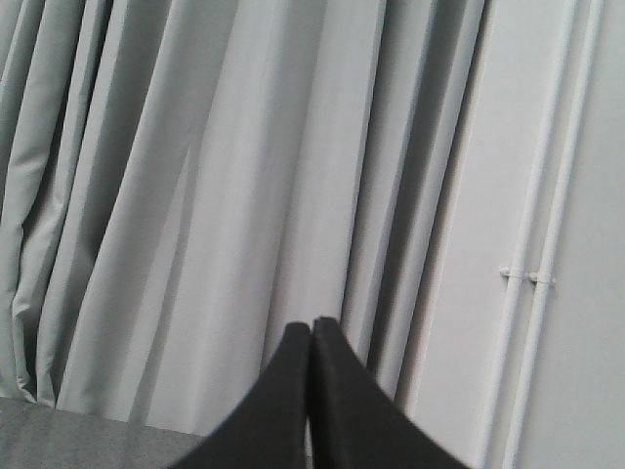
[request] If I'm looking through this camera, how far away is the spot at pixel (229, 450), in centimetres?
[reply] 6.5 cm
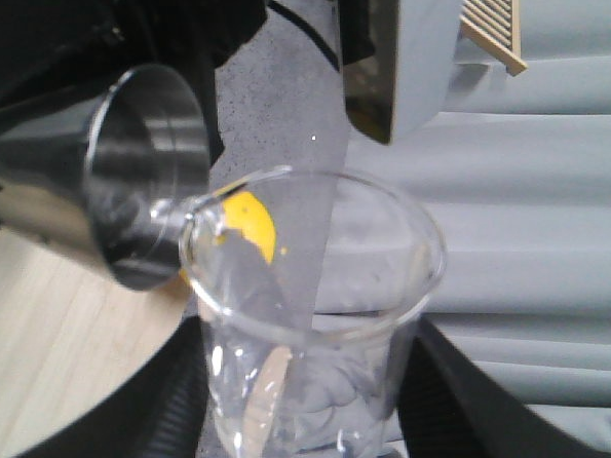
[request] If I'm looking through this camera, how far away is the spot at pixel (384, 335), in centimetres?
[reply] 8.8 cm
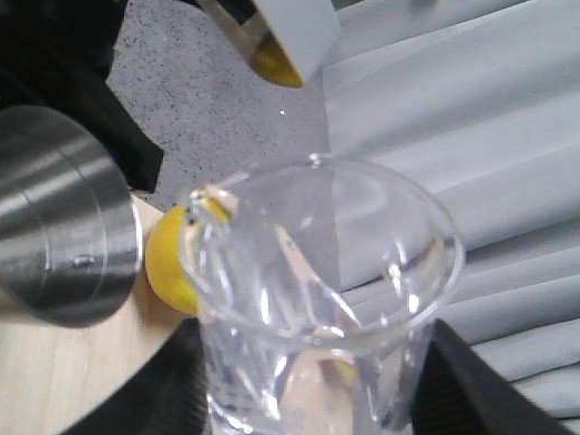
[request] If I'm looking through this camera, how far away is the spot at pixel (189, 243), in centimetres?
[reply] 16.9 cm
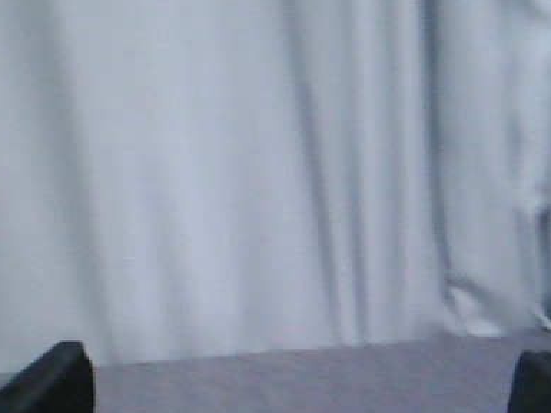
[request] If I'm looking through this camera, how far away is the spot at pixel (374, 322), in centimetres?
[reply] 63.8 cm
